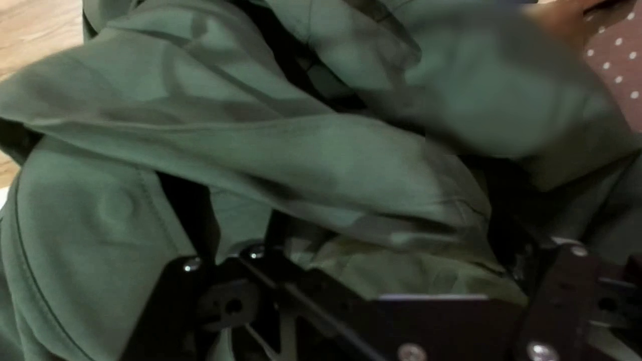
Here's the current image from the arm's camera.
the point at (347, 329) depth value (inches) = 3.0
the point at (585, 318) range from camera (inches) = 3.2
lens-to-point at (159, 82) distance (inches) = 5.7
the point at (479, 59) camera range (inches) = 6.1
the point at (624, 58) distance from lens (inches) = 9.4
